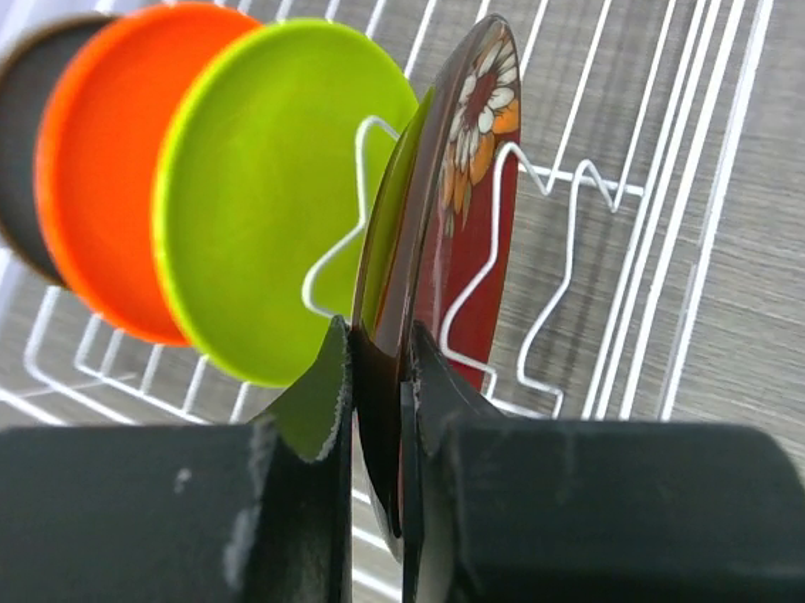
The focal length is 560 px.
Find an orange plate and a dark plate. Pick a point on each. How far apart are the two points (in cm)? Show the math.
Orange plate: pixel (105, 163), depth ~ 21.4 cm
Dark plate: pixel (6, 135), depth ~ 22.4 cm
Offset in the image plane ~ 4.9 cm
Depth offset = 22.4 - 21.4 = 1.0 cm
Distance = sqrt(offset in the image plane**2 + depth offset**2) = sqrt(4.9**2 + 1.0**2) = 5.0 cm
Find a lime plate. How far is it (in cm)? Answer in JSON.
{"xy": [261, 192], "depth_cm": 21.4}
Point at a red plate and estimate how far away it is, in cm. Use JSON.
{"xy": [474, 206], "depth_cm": 19.3}
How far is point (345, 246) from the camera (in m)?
0.237
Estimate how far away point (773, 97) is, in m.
0.259
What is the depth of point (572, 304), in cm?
26.7
